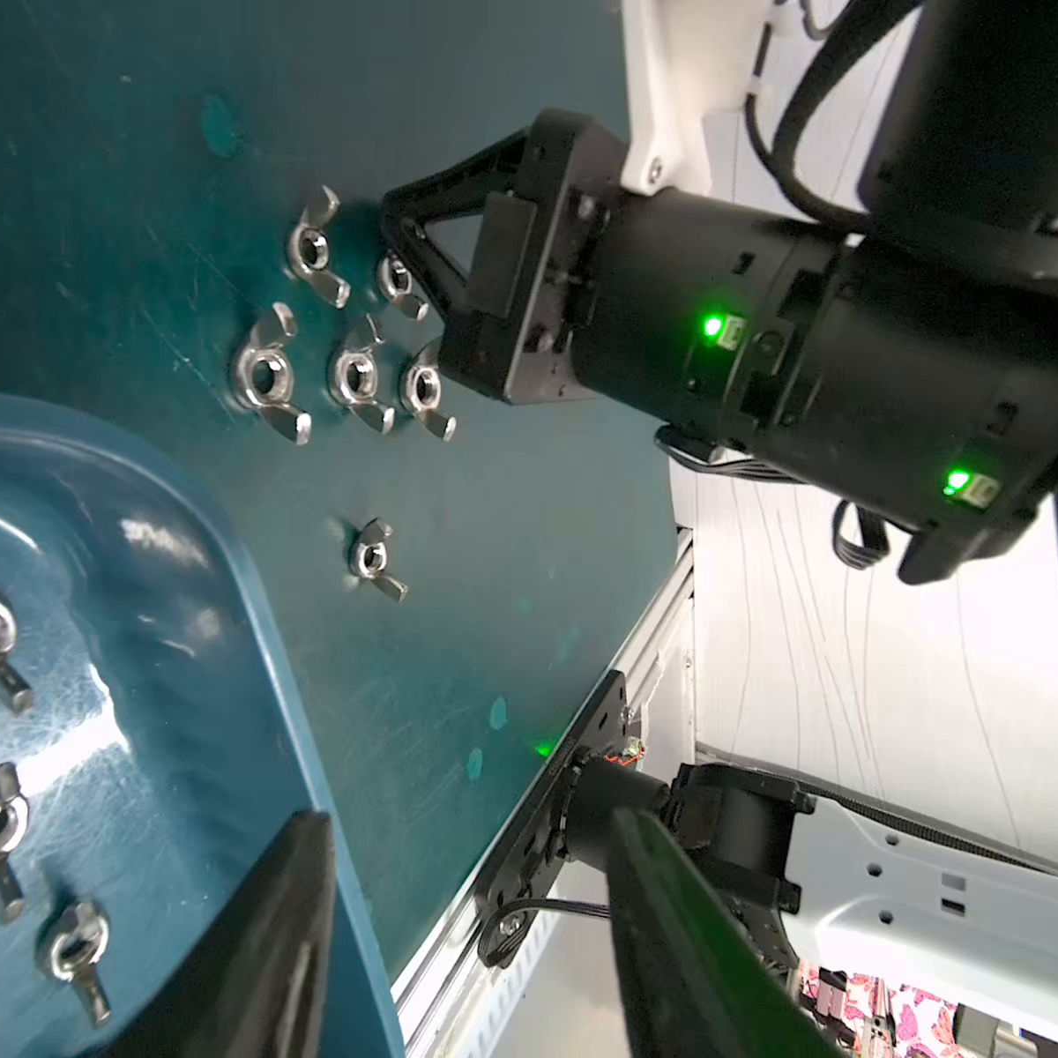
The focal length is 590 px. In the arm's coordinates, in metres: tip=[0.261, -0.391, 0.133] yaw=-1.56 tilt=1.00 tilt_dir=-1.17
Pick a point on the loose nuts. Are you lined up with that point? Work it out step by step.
Loose nuts: at (268, 371)
Where the gripper would land if it went straight down: (174, 701)
Error right in the image ~ 0.050 m
Error up in the image ~ 0.080 m
Image right, in the arm's axes = (cos(yaw), sin(yaw)) = (cos(-1.56), sin(-1.56)) = (0.011, -1.000)
Image up, in the arm's axes = (-sin(yaw), cos(yaw)) = (1.000, 0.011)
Move = error right * image right + error up * image up = 0.050 * (0.011, -1.000) + 0.080 * (1.000, 0.011) = (0.081, -0.049) m
Target = tip + move = (0.261, -0.391) + (0.081, -0.049) = (0.342, -0.440) m
Distance to move = sqrt(0.081**2 + (-0.049)**2) = 0.095 m
Lined up (within 0.02 m)? 0.095 >= 0.02, so no
